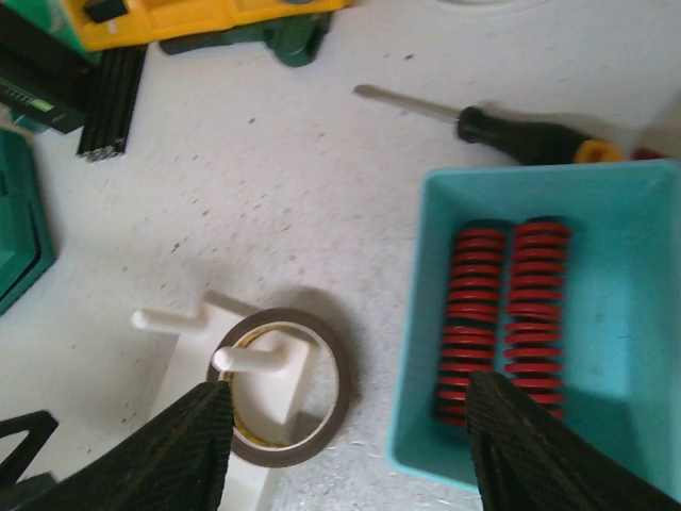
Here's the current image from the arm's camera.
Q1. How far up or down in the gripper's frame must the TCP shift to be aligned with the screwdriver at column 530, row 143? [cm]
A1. It's 2.2 cm up.

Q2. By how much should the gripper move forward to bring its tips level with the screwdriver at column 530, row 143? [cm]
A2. It's 17.5 cm.

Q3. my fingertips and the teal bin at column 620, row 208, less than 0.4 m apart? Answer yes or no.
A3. yes

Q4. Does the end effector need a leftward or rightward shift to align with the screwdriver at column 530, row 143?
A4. I'm going with right.

